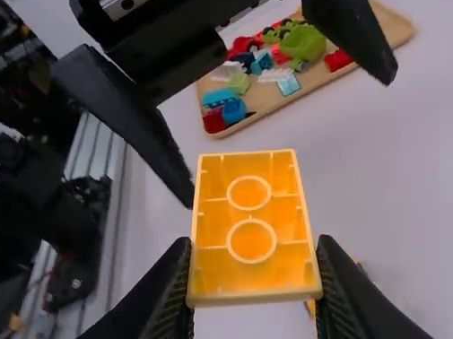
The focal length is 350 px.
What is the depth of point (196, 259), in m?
0.087
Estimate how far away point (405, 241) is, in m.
0.337
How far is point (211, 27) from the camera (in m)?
0.183
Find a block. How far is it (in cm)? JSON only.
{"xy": [262, 240], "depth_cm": 9.5}
